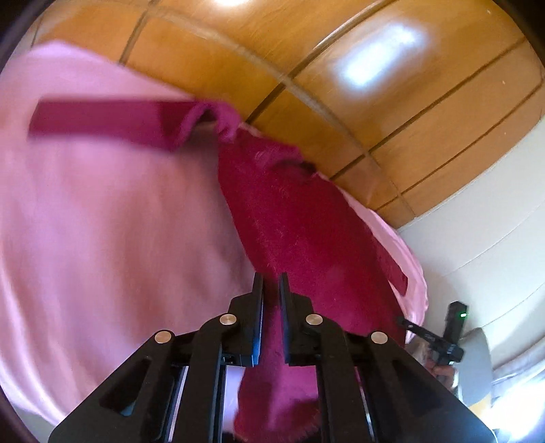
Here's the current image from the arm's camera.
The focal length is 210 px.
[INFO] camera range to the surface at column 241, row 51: 28 cm.
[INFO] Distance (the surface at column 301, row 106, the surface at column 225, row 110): 24 cm.
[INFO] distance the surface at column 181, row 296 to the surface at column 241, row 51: 40 cm.
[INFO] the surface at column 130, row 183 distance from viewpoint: 16 cm.
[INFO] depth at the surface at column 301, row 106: 40 cm.
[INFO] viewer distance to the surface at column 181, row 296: 15 cm.
